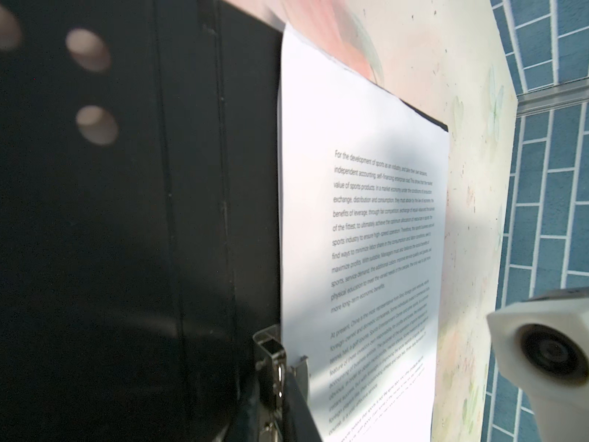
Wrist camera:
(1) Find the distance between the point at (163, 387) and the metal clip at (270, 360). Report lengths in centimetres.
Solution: 3.4
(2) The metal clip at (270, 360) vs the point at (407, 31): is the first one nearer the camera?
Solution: Yes.
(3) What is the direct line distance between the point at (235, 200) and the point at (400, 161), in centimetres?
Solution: 13.4
